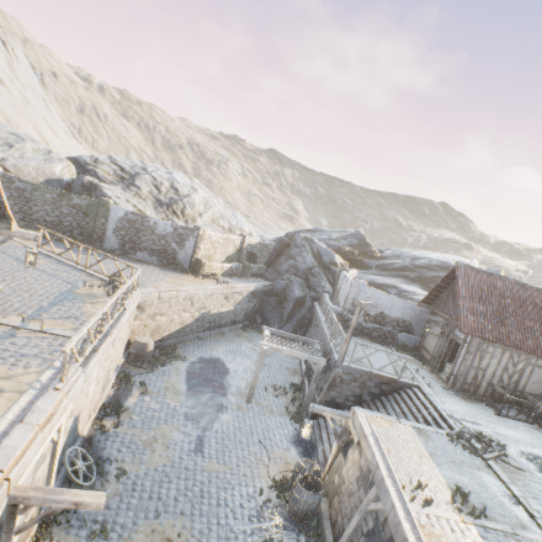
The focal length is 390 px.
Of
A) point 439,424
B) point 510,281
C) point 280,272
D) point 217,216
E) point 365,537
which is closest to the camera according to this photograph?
point 365,537

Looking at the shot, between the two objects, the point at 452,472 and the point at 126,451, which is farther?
the point at 126,451

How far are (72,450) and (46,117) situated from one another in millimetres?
82484

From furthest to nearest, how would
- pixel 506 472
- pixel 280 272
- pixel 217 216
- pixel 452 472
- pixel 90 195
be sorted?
pixel 217 216
pixel 280 272
pixel 90 195
pixel 506 472
pixel 452 472

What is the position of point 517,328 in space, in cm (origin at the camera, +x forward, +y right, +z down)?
(1838, 1227, 287)

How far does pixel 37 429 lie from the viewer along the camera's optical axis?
788 cm

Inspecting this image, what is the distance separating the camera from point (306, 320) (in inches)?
1216

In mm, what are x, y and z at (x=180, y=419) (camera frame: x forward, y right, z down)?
(15560, -3596, 6028)

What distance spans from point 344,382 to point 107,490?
419 inches

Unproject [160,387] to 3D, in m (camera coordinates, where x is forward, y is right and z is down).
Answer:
(17.73, -4.92, 5.34)

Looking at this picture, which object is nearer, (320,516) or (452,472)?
(452,472)

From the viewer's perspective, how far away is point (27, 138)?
31865mm

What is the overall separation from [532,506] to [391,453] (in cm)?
410

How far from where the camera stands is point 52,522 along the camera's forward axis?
9360mm

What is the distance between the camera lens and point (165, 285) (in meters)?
22.7

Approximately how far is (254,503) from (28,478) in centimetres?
660

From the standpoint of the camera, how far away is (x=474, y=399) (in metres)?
17.7

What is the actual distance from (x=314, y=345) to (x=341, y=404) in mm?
3644

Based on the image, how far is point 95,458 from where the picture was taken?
1218 cm

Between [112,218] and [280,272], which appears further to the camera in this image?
[280,272]

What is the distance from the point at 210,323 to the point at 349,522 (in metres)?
17.5

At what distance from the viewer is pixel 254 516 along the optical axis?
11.3 metres

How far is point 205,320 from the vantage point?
2550cm
